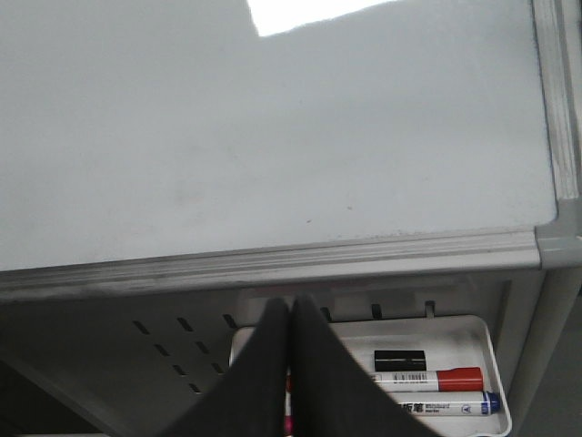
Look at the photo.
Guess how far the spot at pixel (232, 282) is from the lens. Answer in a sentence.
Measured from the camera, the spot at pixel (232, 282) is 235mm away.
Guess how far the spot at pixel (566, 156) is from the lens. Answer in a sentence.
Measured from the camera, the spot at pixel (566, 156) is 206mm away.
Guess how far the spot at pixel (473, 320) is from the lens. Answer in a sentence.
Measured from the camera, the spot at pixel (473, 320) is 340mm away.
Guess how far the spot at pixel (275, 346) is from the lens. Answer in a sentence.
Measured from the camera, the spot at pixel (275, 346) is 87mm away.
Guess how far the spot at pixel (475, 350) is from the lens. Answer in a sentence.
Measured from the camera, the spot at pixel (475, 350) is 340mm away.
Guess how far the spot at pixel (387, 54) is from the lens. Answer in a sentence.
Measured from the camera, the spot at pixel (387, 54) is 224mm away.
Find the distance between the spot at pixel (460, 250) and the camera. Answer in a sentence.
The spot at pixel (460, 250) lies at roughly 214mm from the camera.
